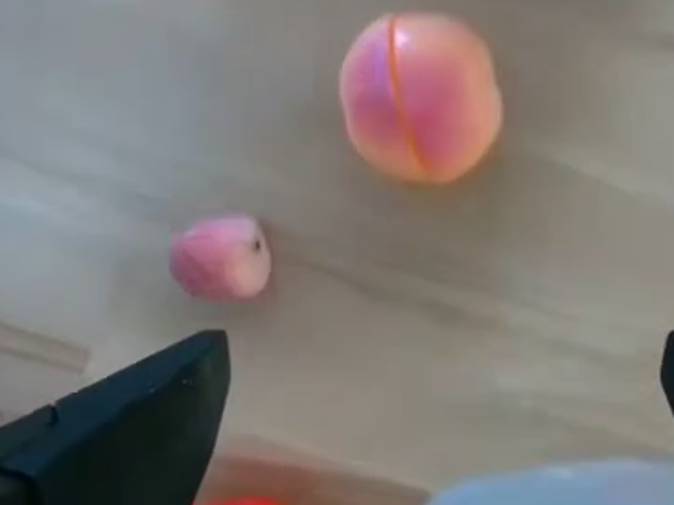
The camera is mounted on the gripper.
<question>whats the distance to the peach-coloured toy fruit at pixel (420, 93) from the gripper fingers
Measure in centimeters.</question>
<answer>approximately 9.6 cm</answer>
